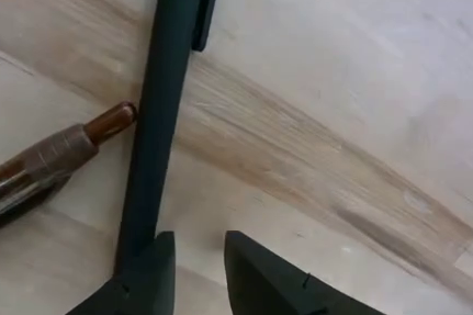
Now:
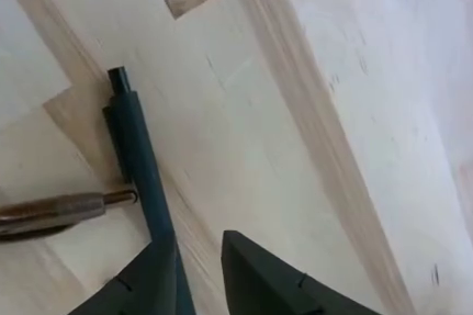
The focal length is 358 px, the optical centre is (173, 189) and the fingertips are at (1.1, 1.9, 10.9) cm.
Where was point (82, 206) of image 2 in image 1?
[60, 154]
